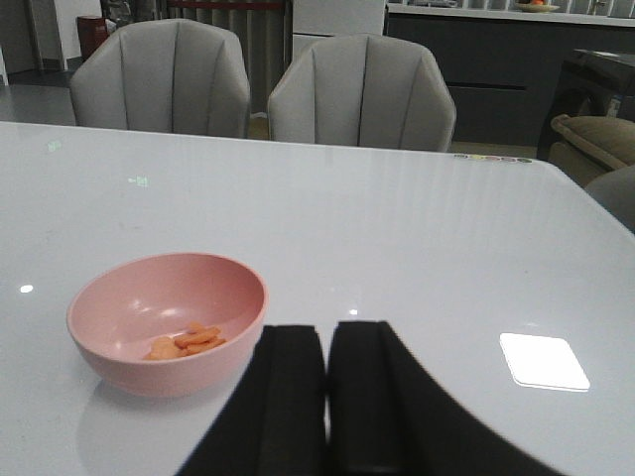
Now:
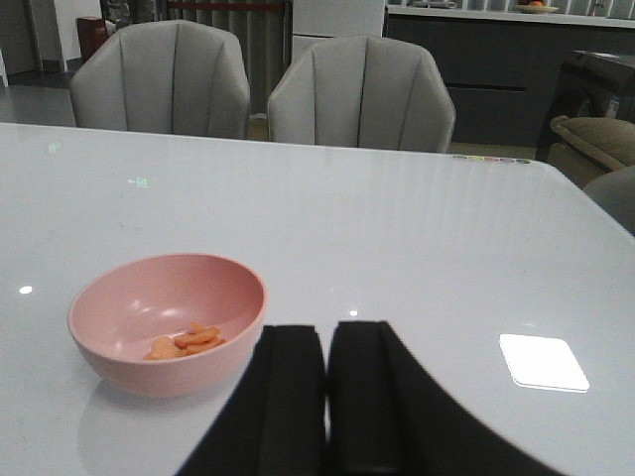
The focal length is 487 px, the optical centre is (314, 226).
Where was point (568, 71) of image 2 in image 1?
[568, 70]
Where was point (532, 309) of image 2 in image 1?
[533, 309]
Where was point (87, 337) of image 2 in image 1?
[87, 337]
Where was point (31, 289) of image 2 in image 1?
[31, 288]
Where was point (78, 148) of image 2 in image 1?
[78, 147]
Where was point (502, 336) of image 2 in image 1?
[503, 336]
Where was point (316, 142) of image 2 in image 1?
[316, 141]
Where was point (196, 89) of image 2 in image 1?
[197, 88]
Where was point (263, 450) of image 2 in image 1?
on the gripper
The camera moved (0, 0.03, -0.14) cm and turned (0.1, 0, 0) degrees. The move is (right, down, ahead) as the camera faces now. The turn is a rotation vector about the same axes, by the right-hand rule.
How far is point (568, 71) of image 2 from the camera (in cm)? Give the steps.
Same point in image 1: (568, 70)
Lens distortion: small
Without the rotation = (568, 70) rotated by (-0.1, 0, 0) degrees = (568, 71)
Disparity in x = 568 - 568 = 0 px, too small to triangulate
Depth by eye ≈ 201.1 cm
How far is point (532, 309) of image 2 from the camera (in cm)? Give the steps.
Same point in image 1: (533, 309)
Lens distortion: small
Without the rotation = (533, 309) rotated by (-0.1, 0, 0) degrees = (533, 310)
Disparity in x = 533 - 532 = 1 px, too small to triangulate
Depth by eye ≈ 46.2 cm
